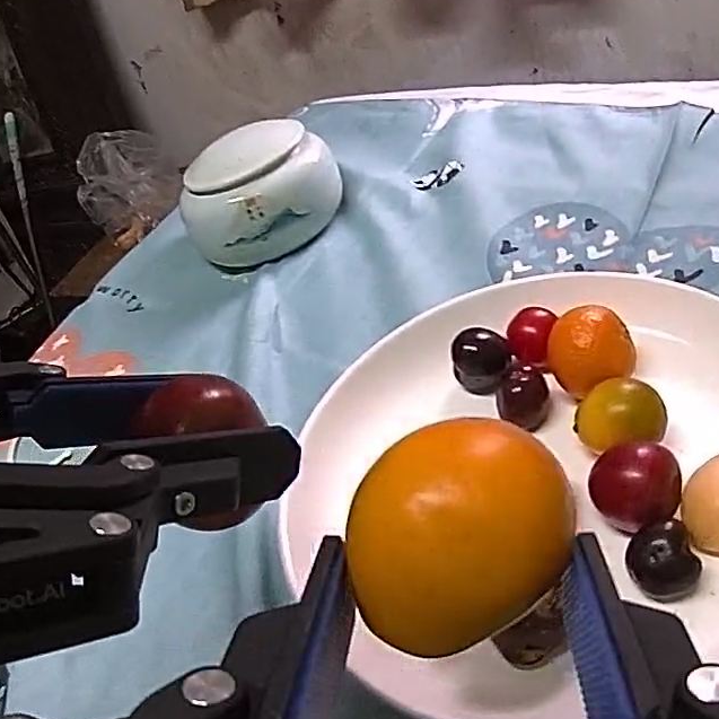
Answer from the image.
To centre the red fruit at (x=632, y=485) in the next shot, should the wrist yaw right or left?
right
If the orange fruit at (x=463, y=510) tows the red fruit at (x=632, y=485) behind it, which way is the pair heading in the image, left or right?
left
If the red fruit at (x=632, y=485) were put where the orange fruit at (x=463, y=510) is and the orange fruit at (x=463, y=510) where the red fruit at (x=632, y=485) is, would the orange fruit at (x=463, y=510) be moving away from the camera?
yes
